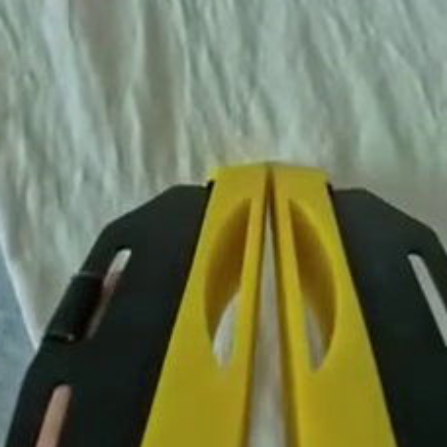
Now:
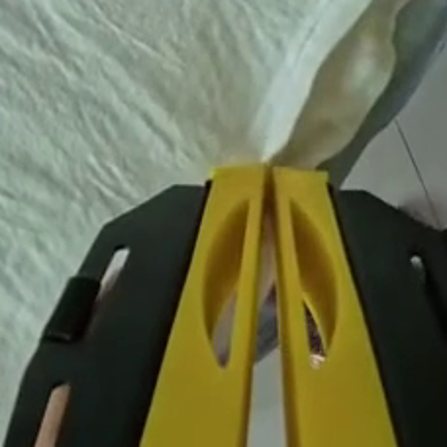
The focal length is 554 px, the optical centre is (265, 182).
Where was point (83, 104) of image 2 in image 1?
out of view
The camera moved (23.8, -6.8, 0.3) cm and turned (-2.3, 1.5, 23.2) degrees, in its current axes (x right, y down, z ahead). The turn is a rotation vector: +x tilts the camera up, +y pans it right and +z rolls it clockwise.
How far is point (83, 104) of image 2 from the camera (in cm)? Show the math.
Match in image 1: out of view, so can't triangulate
Estimated depth ≈ 24.2 cm
